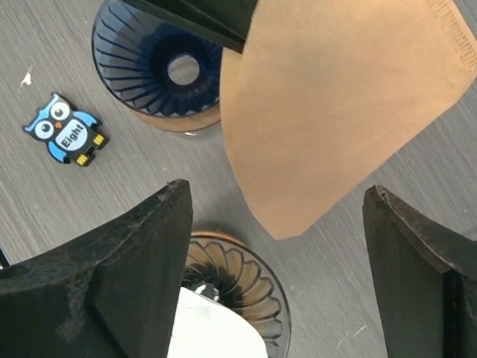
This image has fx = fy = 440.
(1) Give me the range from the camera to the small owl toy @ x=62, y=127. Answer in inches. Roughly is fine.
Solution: 17
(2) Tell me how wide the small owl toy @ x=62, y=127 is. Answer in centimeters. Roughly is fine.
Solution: 7
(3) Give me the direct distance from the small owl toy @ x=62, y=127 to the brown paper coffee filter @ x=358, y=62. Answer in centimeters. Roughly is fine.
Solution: 37
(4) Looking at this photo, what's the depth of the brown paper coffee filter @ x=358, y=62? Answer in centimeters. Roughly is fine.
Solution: 15
